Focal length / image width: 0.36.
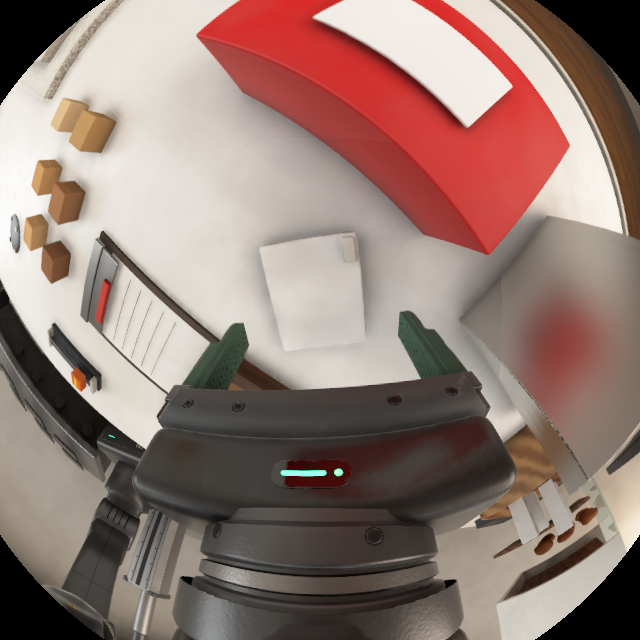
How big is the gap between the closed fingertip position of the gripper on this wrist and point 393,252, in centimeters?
8.9

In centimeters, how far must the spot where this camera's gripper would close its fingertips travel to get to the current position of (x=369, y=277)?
6.5

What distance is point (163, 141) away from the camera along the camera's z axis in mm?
133

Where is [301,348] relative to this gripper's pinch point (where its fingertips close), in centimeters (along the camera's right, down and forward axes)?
(-1.8, 1.9, 4.2)

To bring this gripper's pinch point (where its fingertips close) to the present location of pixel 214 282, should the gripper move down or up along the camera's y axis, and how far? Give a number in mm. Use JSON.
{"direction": "up", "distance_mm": 41}

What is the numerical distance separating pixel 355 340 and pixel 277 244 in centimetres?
10.4

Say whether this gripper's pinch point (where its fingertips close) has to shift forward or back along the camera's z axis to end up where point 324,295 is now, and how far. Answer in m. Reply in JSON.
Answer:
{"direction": "forward", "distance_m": 0.020}

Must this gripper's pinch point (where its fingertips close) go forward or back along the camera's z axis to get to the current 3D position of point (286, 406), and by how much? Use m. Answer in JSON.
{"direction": "back", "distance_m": 0.094}

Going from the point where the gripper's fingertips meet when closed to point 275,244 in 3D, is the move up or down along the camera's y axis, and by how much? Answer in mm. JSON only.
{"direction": "up", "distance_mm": 63}

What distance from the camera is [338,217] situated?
0.17 m

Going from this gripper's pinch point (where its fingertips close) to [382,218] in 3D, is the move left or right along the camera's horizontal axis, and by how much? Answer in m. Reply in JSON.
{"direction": "right", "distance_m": 0.049}

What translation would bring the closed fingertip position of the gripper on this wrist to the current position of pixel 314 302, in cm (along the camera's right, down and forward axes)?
(-0.6, -2.1, 2.2)

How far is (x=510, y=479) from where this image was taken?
3.4 centimetres

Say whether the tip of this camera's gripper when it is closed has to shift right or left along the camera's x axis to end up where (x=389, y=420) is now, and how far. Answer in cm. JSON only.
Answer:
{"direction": "right", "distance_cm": 1.9}

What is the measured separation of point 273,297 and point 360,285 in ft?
0.23

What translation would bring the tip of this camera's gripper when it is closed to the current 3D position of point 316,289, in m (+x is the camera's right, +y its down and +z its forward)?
(-0.004, -0.030, 0.018)

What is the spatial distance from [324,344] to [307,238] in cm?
9.1

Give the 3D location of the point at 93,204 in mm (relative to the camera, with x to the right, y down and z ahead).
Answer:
(-259, -132, 150)

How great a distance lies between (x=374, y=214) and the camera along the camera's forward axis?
6.62 inches

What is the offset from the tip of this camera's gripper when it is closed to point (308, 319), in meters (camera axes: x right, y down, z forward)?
(-0.011, -0.007, 0.029)
